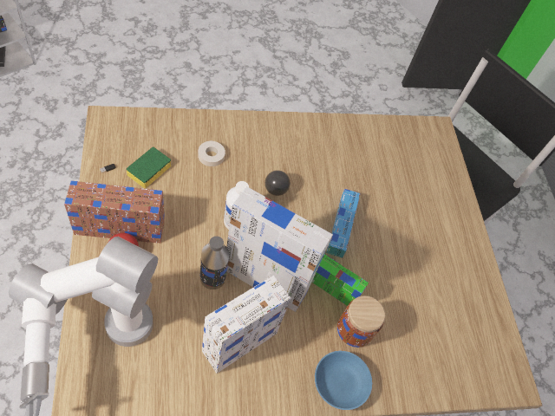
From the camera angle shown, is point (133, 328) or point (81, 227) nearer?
point (133, 328)

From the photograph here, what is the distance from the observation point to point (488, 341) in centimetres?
136.2

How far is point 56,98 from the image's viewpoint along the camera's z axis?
9.088 ft

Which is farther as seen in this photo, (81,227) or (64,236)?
(64,236)

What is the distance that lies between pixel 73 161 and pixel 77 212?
1.421 meters

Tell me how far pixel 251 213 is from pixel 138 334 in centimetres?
37.2

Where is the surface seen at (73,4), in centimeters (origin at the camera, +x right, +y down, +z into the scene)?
(-112.2, -111.7, 313.2)

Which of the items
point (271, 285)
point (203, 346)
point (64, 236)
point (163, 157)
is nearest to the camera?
point (271, 285)

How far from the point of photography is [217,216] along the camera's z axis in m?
1.441

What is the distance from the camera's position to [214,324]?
42.32 inches

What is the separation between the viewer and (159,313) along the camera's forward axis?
1.285 meters

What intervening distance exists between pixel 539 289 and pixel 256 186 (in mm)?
1693

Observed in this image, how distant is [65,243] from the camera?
7.779 ft

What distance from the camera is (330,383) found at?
1250 millimetres

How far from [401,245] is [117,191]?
0.719 meters

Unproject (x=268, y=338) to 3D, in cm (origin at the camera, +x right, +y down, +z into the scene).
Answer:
(-2.0, 29.3, 128.0)

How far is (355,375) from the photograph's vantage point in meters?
1.265
